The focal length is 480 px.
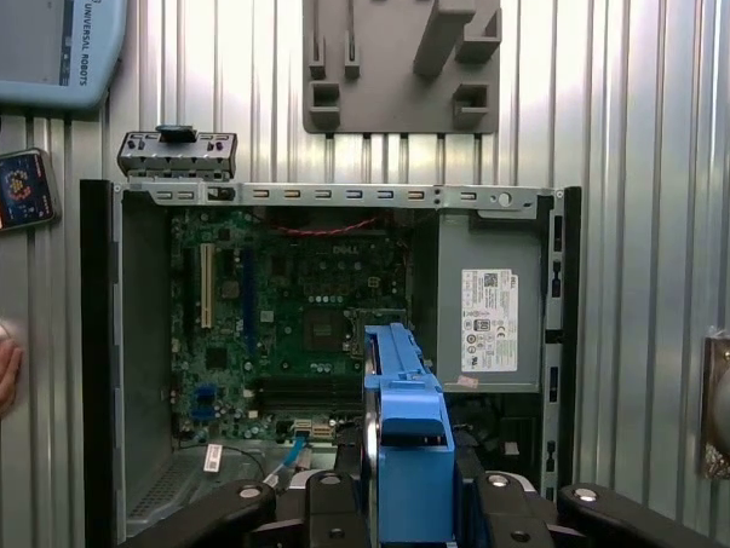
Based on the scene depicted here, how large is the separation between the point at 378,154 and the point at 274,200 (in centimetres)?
20.4

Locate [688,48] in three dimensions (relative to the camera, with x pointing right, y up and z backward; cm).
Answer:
(35.2, 24.5, -51.5)

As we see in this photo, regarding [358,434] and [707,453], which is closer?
[358,434]

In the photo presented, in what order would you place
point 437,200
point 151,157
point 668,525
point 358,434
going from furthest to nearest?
point 151,157 > point 437,200 > point 358,434 > point 668,525

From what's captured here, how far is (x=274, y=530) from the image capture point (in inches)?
3.93

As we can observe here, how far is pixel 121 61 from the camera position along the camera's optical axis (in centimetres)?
49.9

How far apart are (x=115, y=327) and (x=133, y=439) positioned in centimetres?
11.8

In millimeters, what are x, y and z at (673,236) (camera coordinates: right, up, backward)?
(339, 41, -521)

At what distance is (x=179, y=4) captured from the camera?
19.71 inches

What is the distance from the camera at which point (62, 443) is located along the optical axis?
51.4 cm

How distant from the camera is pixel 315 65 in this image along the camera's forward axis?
1.562 ft

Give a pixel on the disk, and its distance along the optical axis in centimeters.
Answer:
(407, 442), 13.5 centimeters

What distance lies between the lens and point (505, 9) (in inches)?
20.05

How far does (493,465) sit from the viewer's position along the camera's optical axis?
507 millimetres

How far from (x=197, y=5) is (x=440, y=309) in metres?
0.413

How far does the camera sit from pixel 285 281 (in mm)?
495

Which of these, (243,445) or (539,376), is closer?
(539,376)

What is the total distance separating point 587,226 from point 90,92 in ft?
1.742
